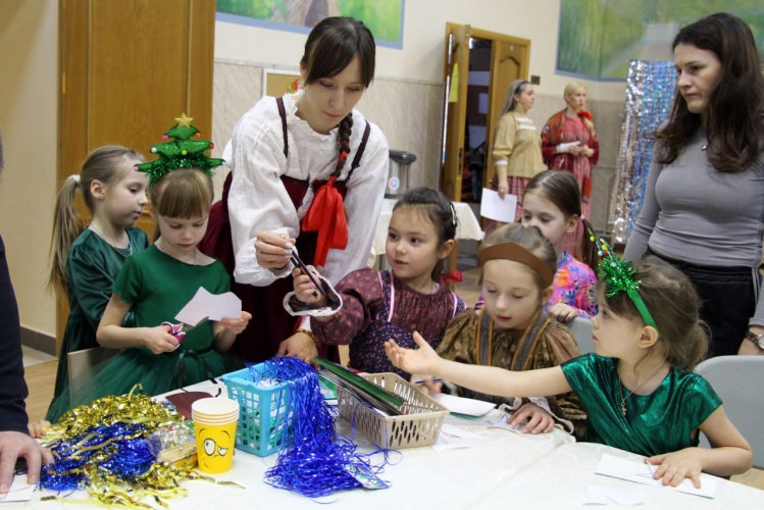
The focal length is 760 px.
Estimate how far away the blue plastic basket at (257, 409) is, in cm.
144.0
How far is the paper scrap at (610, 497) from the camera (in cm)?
136.9
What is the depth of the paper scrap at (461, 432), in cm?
161.4
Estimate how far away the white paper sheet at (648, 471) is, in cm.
146.6
